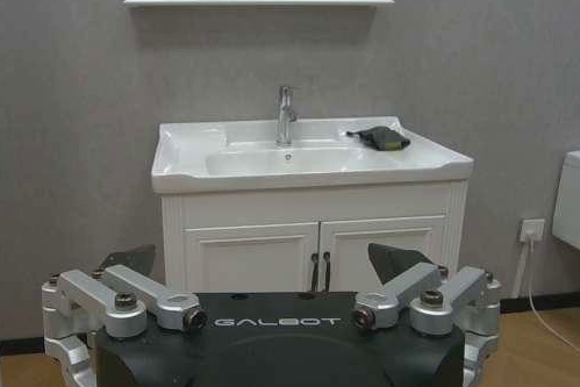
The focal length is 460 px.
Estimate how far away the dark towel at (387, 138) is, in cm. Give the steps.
Real span ≈ 15.8 cm
Edges: (357, 138), (408, 138)
Span in the image = 408 − 357 = 51 px
Distance from the camera = focal length × real span ÷ span in the image = 460 × 15.8 ÷ 51 = 142.5 cm
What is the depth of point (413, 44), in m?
1.527
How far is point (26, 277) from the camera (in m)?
1.564
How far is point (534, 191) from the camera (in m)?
1.711
